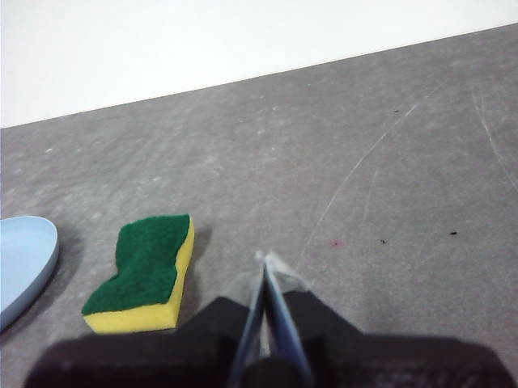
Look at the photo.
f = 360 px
[request] whats the distance to the plate seen at (23, 263) from the gripper fingers
(in meters) Number only.
[reply] 0.343
[request] How far forward is the sponge seen at (146, 270), measured from the fingertips along where the gripper points (meters)? Number only.
[reply] 0.124
[request] Which direction and how far sideways to align the fingertips with the sponge seen at (146, 270) (meters)?
[reply] left: 0.091
[request] Where is the sponge seen at (146, 270) vertically relative to where my hand is pointing, in the wrist camera image (meters)?
[reply] down: 0.084
